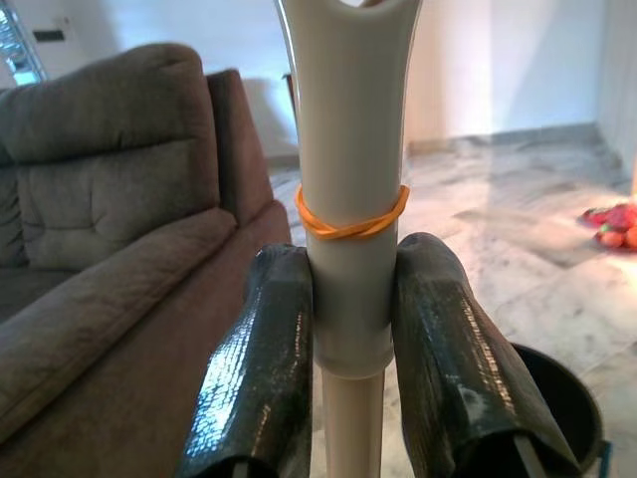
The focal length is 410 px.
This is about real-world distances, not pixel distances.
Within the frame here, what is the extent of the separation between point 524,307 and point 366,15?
53.93 inches

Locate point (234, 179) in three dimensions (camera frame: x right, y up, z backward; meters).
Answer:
(-0.221, 0.146, -1.034)

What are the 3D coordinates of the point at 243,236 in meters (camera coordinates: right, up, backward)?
(-0.196, 0.002, -1.023)

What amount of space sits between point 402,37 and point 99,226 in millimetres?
1123

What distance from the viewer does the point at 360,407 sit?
109 mm

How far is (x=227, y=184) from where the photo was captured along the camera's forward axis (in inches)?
40.36

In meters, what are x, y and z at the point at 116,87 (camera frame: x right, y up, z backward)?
(-0.468, 0.344, -0.927)

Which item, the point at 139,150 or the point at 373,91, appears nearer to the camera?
the point at 373,91

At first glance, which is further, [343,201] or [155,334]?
[155,334]

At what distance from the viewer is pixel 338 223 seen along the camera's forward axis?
79 mm

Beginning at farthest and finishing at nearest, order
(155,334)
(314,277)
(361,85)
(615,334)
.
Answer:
(615,334) → (155,334) → (314,277) → (361,85)

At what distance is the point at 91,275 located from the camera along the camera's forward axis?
2.882ft

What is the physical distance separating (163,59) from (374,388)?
1.003 m

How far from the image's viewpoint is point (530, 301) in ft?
4.173

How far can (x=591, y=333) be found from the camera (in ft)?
3.624

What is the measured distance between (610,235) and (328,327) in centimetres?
164.7

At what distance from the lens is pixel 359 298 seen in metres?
0.088

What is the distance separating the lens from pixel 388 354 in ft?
0.330

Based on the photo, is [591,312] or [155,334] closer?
[155,334]

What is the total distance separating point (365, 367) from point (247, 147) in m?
1.025

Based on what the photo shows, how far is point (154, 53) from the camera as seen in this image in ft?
3.047

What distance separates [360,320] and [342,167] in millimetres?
36

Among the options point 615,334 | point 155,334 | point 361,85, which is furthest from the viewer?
point 615,334
